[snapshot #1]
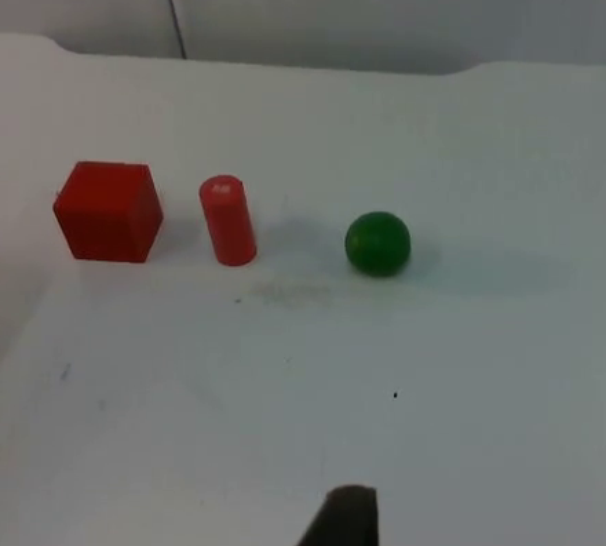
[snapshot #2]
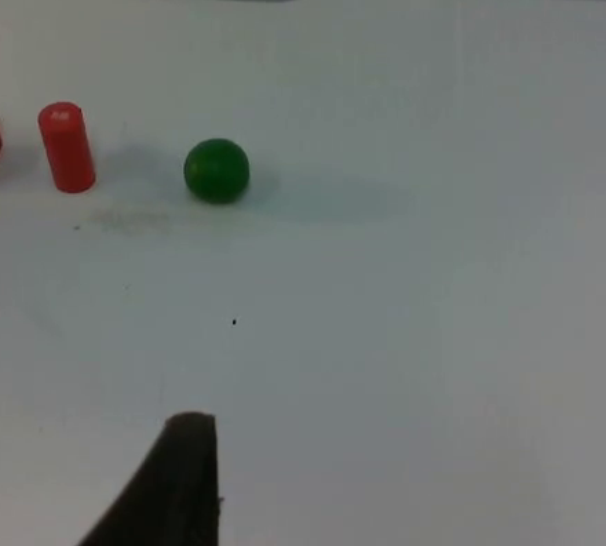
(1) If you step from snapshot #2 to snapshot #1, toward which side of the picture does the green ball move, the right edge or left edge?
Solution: right edge
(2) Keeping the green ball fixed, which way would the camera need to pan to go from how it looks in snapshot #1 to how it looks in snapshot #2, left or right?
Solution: right
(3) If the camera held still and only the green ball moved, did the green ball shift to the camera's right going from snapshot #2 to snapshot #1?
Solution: yes
